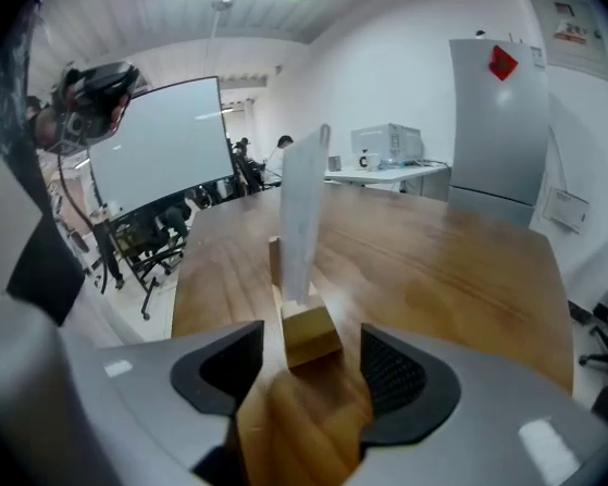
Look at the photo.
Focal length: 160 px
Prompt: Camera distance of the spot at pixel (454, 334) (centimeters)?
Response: 9.9 cm

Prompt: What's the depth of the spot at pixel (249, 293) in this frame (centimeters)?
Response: 19.8 cm

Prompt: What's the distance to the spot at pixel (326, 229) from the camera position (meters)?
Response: 0.316 m

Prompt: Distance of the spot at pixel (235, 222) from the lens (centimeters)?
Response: 45.9 cm

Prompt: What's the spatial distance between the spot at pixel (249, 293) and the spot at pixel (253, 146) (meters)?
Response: 5.212 m

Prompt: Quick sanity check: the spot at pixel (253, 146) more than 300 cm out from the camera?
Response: yes

